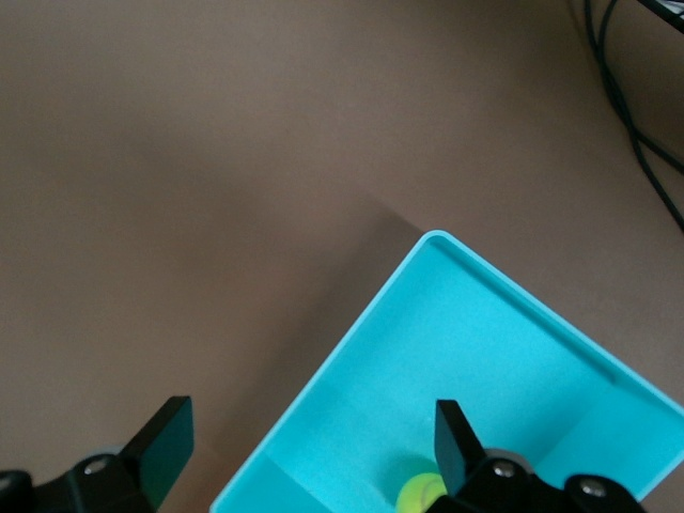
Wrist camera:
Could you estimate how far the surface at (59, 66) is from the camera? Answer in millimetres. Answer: 439 millimetres
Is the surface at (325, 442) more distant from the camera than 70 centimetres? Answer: no
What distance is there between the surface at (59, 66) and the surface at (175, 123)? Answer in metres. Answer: 0.149 metres
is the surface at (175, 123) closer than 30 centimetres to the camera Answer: no
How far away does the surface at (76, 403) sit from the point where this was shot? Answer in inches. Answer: 18.7 inches
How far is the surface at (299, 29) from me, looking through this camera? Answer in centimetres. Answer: 39.2 centimetres
